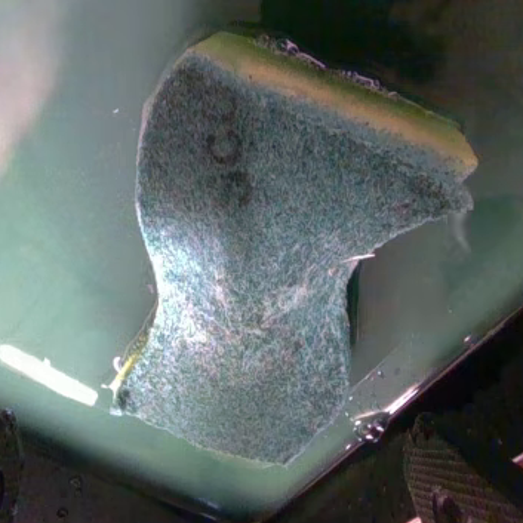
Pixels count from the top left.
Q1. how do i move the hand so it points straight at the sponge at pixel (255, 267), left/right and up/down
Measure in mm. Count right and down as positive.
A1. [10, -26]

Q2. Tell me whether the green tray at pixel (34, 222) is left or right of the end effector.
A2. left

Q3. What vertical jog, in the gripper frame, puts the fingertips in line with the green tray at pixel (34, 222) (mm)? Count down as positive.
A3. -19

